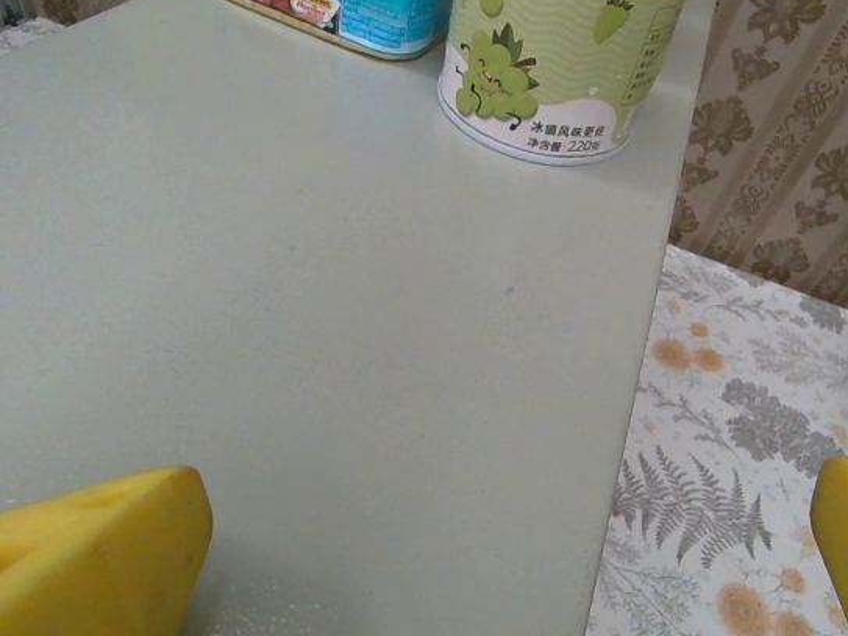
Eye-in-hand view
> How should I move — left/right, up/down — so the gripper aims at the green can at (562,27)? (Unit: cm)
right 1.6 cm, then up 5.9 cm
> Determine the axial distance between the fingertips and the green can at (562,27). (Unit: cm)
11.4 cm
